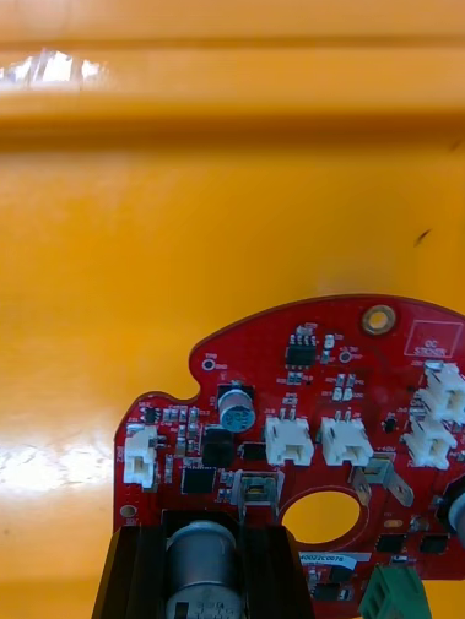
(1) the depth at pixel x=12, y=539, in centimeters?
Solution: roughly 23.5 centimeters
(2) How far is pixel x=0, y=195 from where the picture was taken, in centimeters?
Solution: roughly 17.7 centimeters
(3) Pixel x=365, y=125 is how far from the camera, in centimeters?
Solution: roughly 18.2 centimeters
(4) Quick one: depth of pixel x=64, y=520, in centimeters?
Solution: roughly 23.5 centimeters
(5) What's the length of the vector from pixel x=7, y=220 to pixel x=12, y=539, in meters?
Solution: roughly 0.163 meters
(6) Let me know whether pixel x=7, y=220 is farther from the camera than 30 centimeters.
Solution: no
